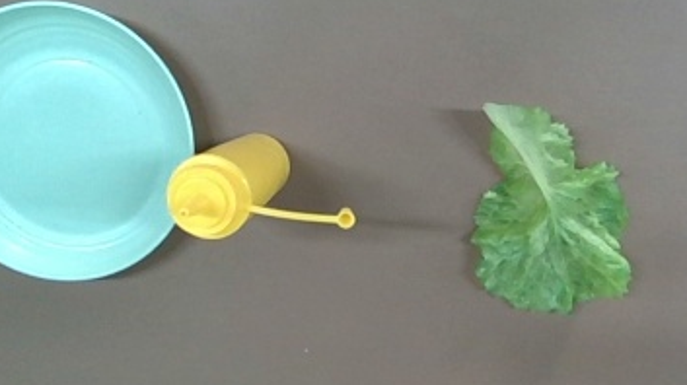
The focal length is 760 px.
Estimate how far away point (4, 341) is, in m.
0.588
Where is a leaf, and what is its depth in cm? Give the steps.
Location: (553, 222)
Opposite edges: (546, 309), (561, 125)
Apparent span = √((561 − 546)² + (309 − 125)²) = 185 px
True span ≈ 13.7 cm
Depth = focal length × true span / apparent span = 760 × 13.7 / 185 = 56.3 cm
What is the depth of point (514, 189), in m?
0.547
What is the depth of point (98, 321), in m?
0.583
